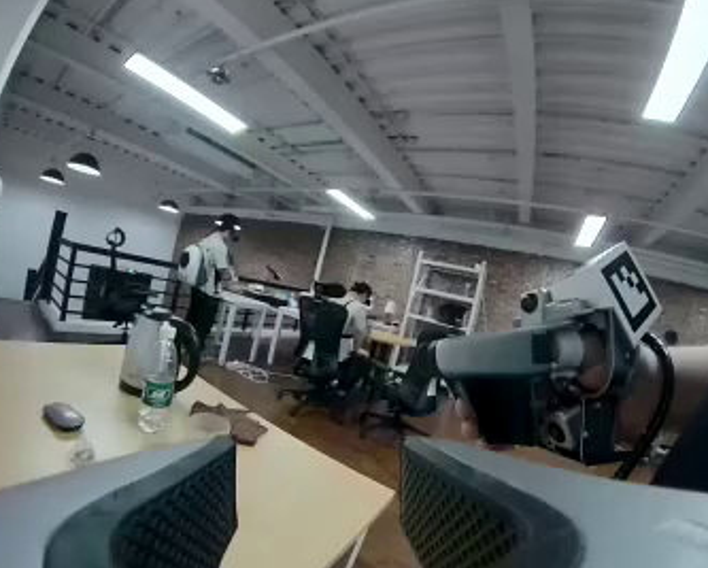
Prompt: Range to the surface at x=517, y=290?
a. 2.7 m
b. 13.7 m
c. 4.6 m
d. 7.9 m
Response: c

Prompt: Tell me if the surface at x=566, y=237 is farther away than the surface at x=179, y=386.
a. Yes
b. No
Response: a

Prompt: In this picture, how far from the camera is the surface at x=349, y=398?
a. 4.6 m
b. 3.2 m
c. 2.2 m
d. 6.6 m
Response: b

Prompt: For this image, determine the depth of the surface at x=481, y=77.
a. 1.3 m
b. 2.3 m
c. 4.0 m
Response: b

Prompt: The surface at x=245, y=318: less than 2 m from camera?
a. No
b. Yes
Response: a

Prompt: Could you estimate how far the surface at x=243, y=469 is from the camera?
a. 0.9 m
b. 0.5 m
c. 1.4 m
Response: b

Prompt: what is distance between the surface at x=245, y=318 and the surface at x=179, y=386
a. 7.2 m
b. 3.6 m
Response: b

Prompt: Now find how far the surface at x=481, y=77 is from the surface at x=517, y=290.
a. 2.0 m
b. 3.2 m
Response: b

